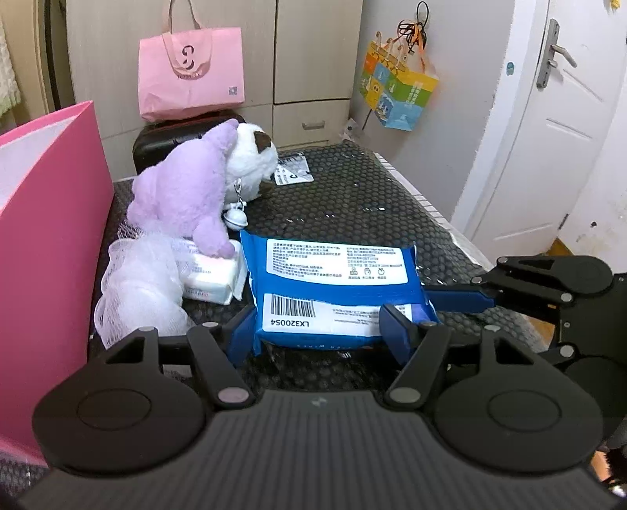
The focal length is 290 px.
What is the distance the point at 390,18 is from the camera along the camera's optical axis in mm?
774

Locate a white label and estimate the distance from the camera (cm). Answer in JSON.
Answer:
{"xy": [292, 173], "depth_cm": 31.2}

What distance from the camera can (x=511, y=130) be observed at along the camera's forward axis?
0.619 meters

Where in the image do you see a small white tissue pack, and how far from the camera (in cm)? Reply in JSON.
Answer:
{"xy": [212, 275], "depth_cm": 17.7}

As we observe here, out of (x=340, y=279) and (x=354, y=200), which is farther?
(x=354, y=200)

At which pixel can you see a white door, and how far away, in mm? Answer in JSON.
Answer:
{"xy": [549, 118], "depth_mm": 619}

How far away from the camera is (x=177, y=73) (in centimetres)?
65.7

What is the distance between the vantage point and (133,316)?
0.388ft

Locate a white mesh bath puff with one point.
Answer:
[137, 283]

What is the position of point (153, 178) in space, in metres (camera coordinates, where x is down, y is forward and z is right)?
(-0.051, 0.201, -0.128)

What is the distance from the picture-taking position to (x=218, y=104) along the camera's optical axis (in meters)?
0.743

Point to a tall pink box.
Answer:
(47, 243)

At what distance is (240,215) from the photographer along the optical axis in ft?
0.769

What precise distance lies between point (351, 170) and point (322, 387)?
242 mm

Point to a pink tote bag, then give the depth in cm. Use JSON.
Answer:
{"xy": [192, 71], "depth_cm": 67.2}

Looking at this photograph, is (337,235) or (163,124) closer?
(337,235)

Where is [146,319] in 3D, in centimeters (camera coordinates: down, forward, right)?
(3.7, 12.0, -8.2)

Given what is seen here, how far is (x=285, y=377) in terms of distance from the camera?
0.155 m

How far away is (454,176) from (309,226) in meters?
0.656

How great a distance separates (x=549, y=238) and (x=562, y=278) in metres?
1.459

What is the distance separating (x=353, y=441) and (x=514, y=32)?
79.0 centimetres

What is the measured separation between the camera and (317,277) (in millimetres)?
173

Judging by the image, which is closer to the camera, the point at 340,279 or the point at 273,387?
the point at 273,387
